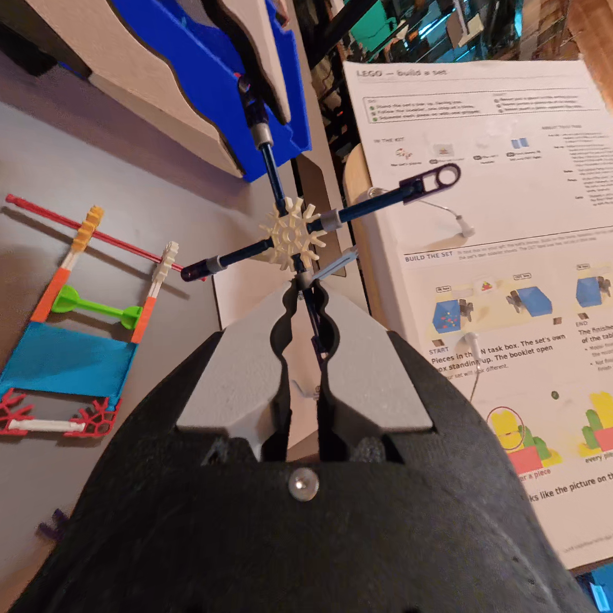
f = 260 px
**Along the viewing direction, how far away is the white snowflake connector @ (x=291, y=233), in meters?**
Its depth is about 0.133 m.

**How far is the blue bin @ (x=205, y=83) located from the blue panel @ (x=66, y=358), in meters?**
It's about 0.252 m.

**What distance separates the blue bin @ (x=205, y=83) from the camera, in meters?**
I'd say 0.231 m.

**the point at (x=124, y=299) vs the point at (x=360, y=291), which is further away**
The point at (x=360, y=291) is more distant.

